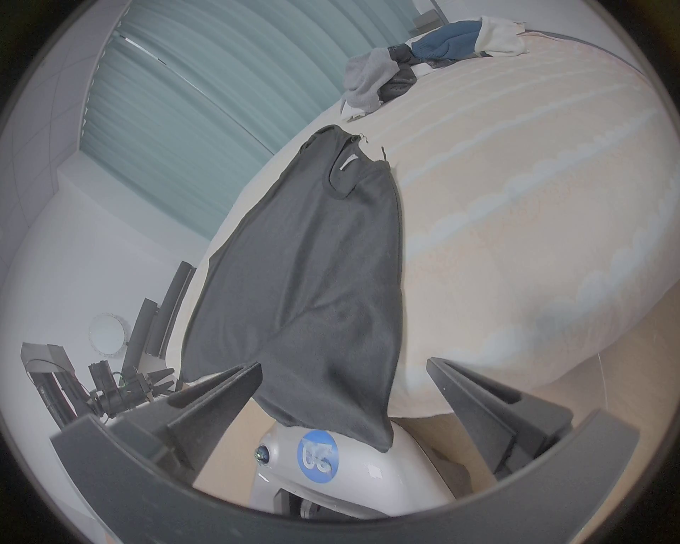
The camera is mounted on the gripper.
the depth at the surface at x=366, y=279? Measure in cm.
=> I'd estimate 12.4 centimeters.
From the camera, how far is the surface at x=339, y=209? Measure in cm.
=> Depth: 19.4 centimeters.
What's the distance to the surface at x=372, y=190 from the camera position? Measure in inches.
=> I'd say 6.5 inches.
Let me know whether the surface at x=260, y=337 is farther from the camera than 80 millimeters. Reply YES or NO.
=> YES
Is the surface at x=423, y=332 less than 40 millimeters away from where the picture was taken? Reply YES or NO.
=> NO
